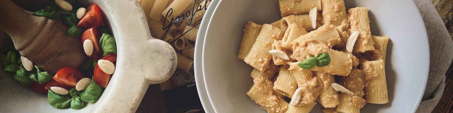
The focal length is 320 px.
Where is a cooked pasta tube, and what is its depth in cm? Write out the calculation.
Position in the image: (263, 47)
Endpoints: (253, 67), (273, 26)
Size in the image = sqrt((273 - 253)^2 + (67 - 26)^2) = 46 px
Actual size: about 4.3 cm
Depth = focal length * actual size / size in the image = 320 * 4.3 / 46 = 29.9 cm
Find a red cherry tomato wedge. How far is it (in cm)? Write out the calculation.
Position in the image: (101, 74)
Endpoints: (98, 84), (111, 54)
Size in the image = sqrt((111 - 98)^2 + (84 - 54)^2) = 33 px
Actual size: about 3.5 cm
Depth = focal length * actual size / size in the image = 320 * 3.5 / 33 = 33.9 cm
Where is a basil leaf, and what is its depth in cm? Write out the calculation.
Position in the image: (48, 13)
Endpoints: (31, 12), (61, 15)
Size in the image = sqrt((61 - 31)^2 + (15 - 12)^2) = 30 px
Actual size: about 3.2 cm
Depth = focal length * actual size / size in the image = 320 * 3.2 / 30 = 34.1 cm
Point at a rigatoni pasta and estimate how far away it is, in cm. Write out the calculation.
Position in the image: (249, 38)
Endpoints: (239, 58), (255, 24)
Size in the image = sqrt((255 - 239)^2 + (58 - 24)^2) = 38 px
Actual size: about 3.8 cm
Depth = focal length * actual size / size in the image = 320 * 3.8 / 38 = 32.0 cm
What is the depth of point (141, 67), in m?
0.309
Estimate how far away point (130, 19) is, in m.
0.312
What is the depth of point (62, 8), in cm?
35.6
